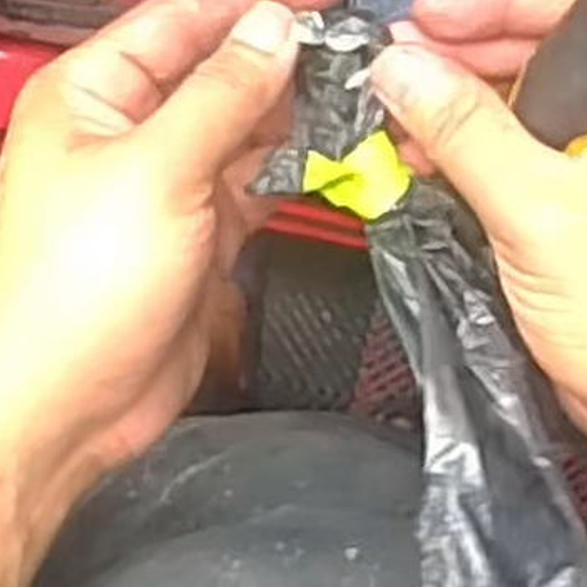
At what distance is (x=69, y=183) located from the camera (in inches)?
12.84

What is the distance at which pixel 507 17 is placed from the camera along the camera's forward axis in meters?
0.35

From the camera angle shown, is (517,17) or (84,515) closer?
(517,17)

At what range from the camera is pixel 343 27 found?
1.168 ft

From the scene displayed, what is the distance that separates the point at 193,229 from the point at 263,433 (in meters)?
0.30

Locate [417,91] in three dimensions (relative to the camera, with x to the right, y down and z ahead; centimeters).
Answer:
(3.3, -5.4, 34.7)

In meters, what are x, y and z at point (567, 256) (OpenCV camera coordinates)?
(0.070, -0.009, 0.336)

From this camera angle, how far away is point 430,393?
338 millimetres

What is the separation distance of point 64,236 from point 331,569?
0.14 m

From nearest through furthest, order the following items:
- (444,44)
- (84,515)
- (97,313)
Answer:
(97,313)
(444,44)
(84,515)

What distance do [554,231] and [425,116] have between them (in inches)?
1.80

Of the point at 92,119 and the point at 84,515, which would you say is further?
the point at 84,515

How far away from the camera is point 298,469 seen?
1.784ft

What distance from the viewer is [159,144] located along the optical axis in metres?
0.32

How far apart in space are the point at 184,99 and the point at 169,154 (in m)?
0.02

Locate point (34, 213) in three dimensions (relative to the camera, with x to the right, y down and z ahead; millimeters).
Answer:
(-67, -21, 327)

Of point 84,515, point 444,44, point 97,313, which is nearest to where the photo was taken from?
point 97,313

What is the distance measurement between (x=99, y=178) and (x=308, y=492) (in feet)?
0.75

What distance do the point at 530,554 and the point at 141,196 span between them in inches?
5.23

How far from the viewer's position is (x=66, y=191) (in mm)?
326

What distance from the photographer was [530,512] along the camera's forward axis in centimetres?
33.2

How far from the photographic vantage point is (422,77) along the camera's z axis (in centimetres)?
34.6

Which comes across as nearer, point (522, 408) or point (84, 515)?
point (522, 408)
